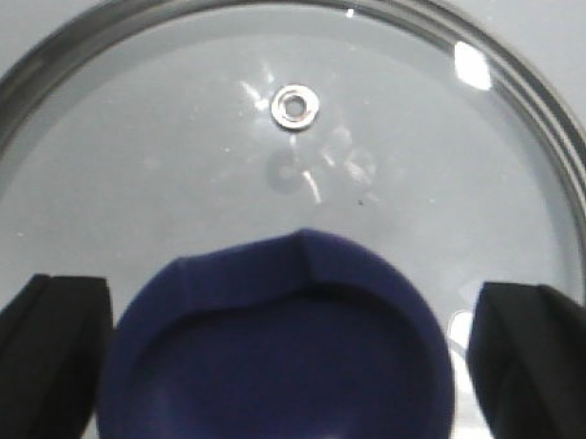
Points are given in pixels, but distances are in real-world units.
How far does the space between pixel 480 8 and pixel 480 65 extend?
1.5 cm

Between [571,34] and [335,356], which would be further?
[571,34]

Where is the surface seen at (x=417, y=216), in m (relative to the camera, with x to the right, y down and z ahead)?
(0.032, -0.001, 0.166)

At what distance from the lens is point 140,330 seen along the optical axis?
0.108 metres

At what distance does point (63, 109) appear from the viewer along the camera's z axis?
0.158m

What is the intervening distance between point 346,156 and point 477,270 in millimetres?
46

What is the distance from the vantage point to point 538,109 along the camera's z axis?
0.158 meters

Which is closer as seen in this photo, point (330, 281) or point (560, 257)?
point (330, 281)

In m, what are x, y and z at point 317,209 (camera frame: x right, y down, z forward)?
(0.006, -0.003, 0.164)

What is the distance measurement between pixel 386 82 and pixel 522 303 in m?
0.076

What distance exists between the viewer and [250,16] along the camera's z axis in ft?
0.514

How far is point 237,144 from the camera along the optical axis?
0.528ft

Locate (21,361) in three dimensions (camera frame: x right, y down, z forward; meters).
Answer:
(-0.035, 0.018, 0.084)

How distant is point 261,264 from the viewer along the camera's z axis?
111mm

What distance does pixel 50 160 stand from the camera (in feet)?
0.523

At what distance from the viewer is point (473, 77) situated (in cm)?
16.0

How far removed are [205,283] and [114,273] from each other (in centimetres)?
6.2

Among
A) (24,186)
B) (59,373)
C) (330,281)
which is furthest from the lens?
(24,186)

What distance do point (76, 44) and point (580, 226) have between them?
0.135 meters

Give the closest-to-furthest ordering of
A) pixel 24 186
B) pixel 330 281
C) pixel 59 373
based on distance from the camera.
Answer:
1. pixel 59 373
2. pixel 330 281
3. pixel 24 186

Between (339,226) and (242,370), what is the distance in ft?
0.197

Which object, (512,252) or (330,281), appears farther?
(512,252)

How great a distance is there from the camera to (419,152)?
0.535 ft
